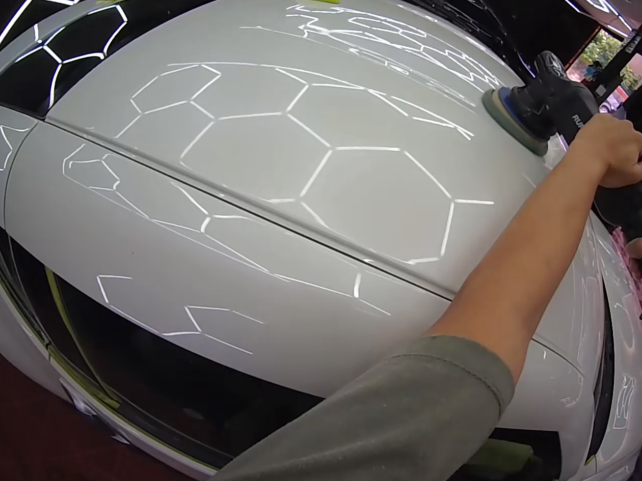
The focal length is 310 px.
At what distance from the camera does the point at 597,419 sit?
1.840 ft

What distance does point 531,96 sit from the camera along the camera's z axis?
0.342 meters

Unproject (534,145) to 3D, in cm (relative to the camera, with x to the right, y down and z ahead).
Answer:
(31.3, -14.2, 37.1)

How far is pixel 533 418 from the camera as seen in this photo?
0.236 meters

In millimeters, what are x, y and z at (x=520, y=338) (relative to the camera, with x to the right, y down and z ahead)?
(107, 56, 140)

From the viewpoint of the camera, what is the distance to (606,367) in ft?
2.248

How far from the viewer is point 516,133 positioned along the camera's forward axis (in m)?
0.365

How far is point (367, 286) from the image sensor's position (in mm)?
268

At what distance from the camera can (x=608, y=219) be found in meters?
0.261

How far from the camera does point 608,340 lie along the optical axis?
775 mm

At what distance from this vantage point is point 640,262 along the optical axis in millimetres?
210
